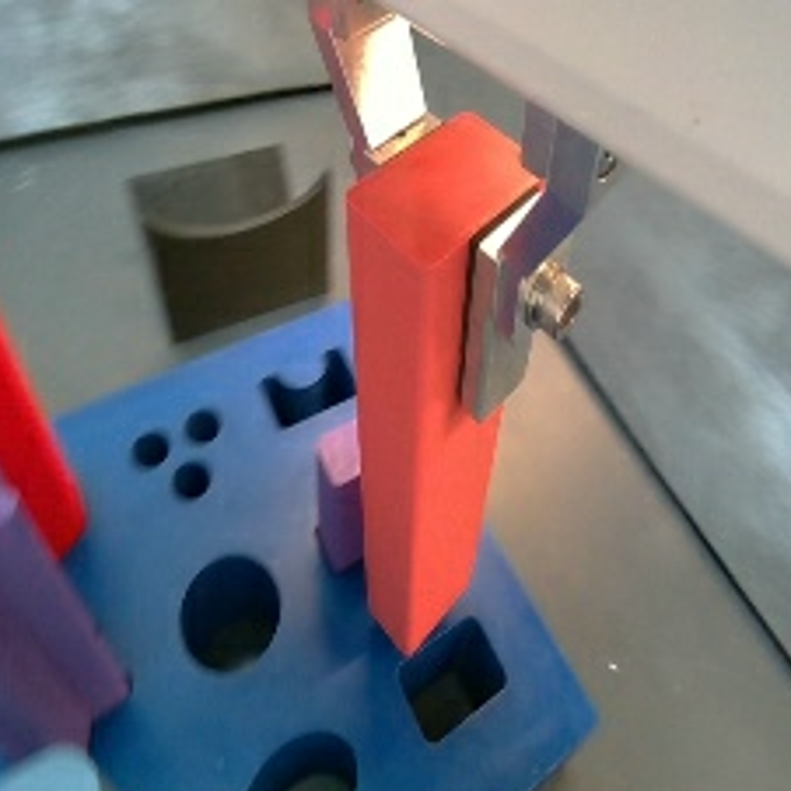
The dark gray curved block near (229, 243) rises 63 mm from the table.
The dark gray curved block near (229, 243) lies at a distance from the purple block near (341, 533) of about 197 mm.
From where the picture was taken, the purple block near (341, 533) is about 237 mm away.
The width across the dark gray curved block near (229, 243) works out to 116 mm.
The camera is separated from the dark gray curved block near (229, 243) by 357 mm.
